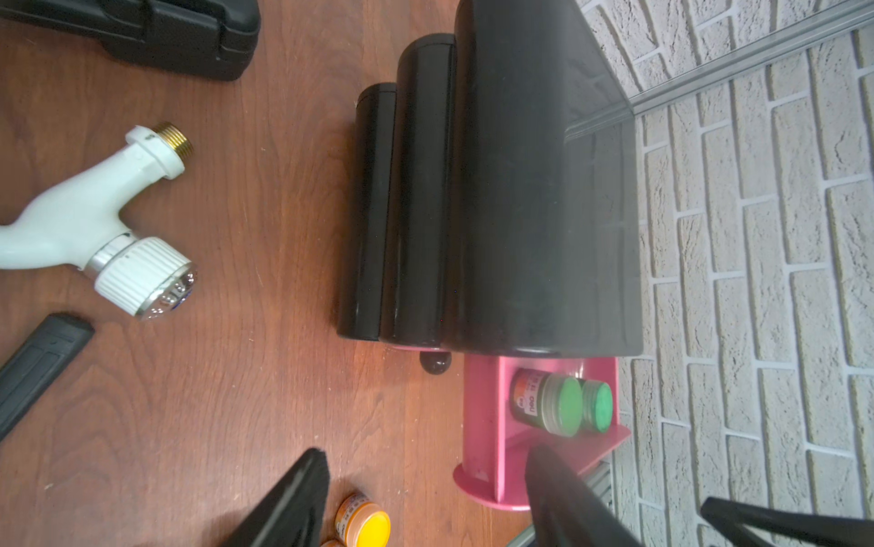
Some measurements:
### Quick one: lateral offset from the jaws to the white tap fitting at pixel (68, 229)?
6.8 in left

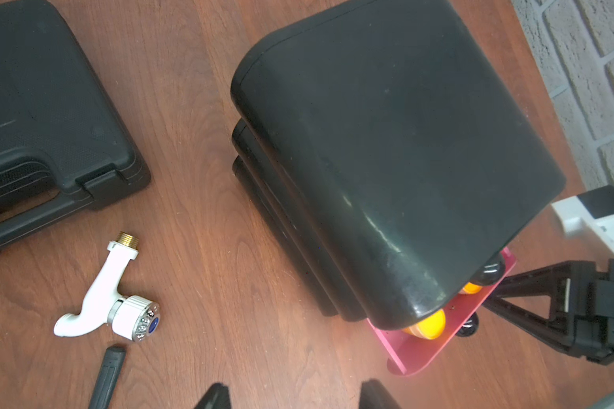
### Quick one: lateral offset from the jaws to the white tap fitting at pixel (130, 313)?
6.3 in left

